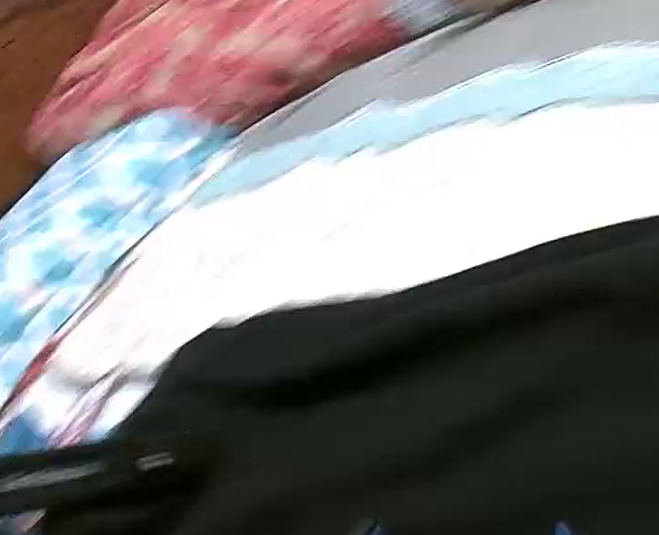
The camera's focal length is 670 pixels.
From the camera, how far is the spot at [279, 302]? Estimated at 0.44 meters.
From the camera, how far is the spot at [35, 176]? Estimated at 1.06 meters.
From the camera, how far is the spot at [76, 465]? Estimated at 0.24 meters.
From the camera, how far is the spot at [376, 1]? Estimated at 0.77 meters.
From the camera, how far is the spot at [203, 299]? Estimated at 0.54 meters.
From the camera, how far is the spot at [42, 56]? Estimated at 1.08 meters.
